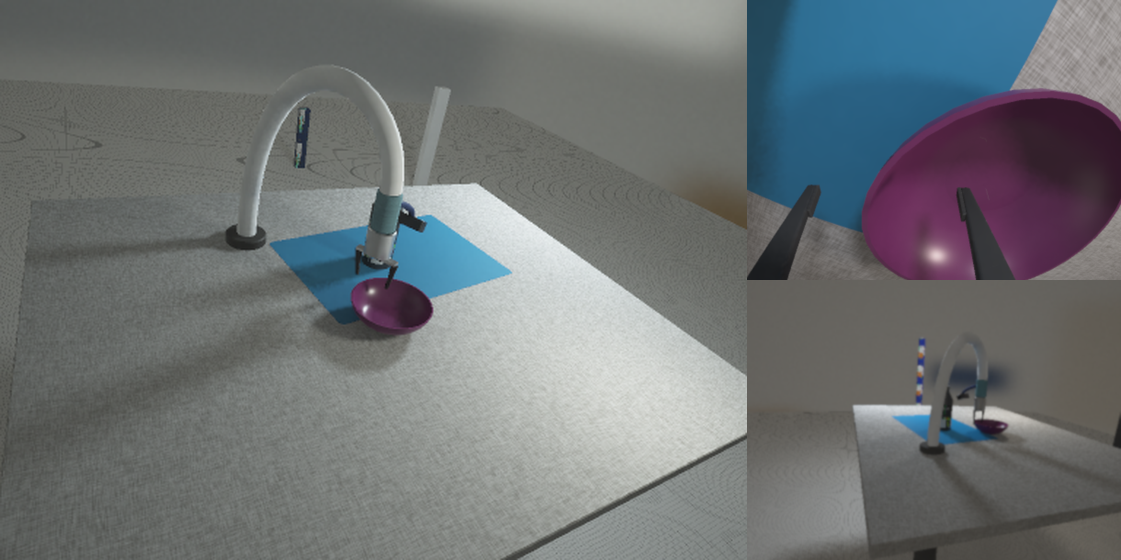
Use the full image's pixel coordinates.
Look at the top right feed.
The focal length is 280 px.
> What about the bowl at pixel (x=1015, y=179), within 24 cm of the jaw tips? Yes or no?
yes
